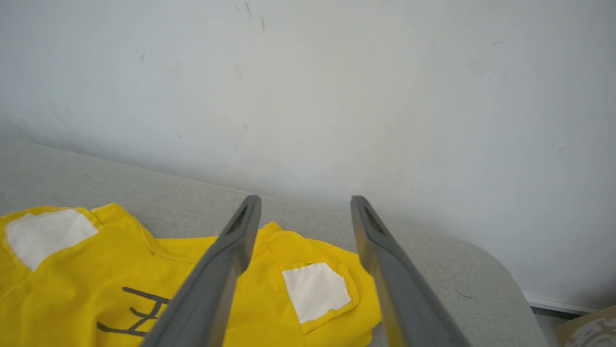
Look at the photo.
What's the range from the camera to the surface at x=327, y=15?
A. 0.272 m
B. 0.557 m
A
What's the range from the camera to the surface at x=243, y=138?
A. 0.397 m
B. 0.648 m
A
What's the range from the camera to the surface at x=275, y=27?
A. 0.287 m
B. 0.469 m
A
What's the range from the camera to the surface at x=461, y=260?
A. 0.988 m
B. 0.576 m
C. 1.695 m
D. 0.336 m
D
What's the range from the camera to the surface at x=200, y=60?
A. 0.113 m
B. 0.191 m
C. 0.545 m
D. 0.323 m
D
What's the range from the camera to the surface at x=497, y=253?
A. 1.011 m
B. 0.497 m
B
